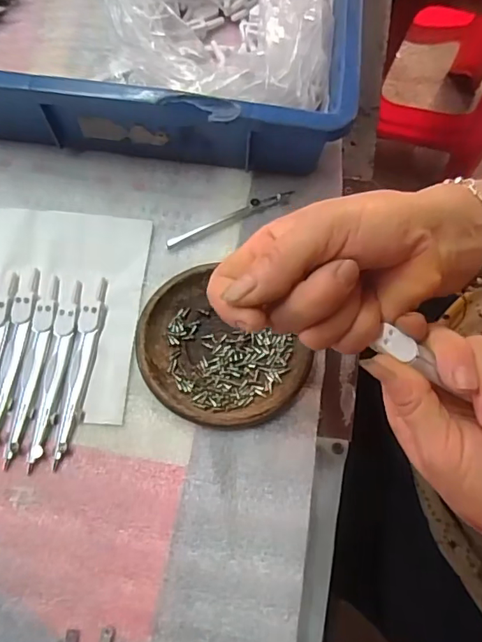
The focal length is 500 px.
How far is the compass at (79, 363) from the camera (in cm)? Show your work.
Opposite edges: (98, 282), (64, 455)
Actual span ≈ 11.9 cm
Span in pixels = sqrt((98 - 64)^2 + (455 - 282)^2) = 176 px
Distance = focal length * actual span / span in pixels = 500 * 11.9 / 176 = 33.8 cm
